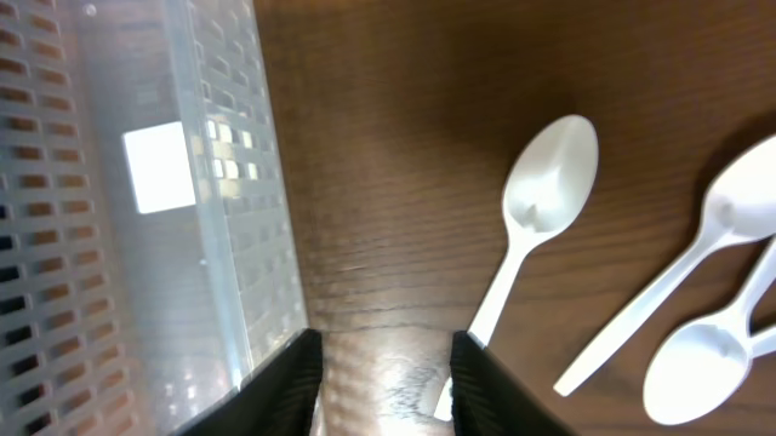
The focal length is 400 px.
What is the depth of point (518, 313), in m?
0.203
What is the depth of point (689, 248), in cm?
19.1
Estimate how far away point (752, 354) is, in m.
0.193
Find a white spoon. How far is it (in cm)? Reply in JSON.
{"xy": [701, 361], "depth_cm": 19.5}
